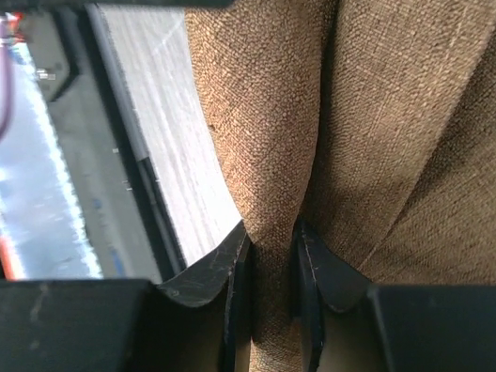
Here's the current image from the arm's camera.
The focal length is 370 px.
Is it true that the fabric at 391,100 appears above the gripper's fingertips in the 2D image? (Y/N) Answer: Y.
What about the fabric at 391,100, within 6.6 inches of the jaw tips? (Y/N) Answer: Y.
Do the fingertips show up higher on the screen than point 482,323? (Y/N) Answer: Y.
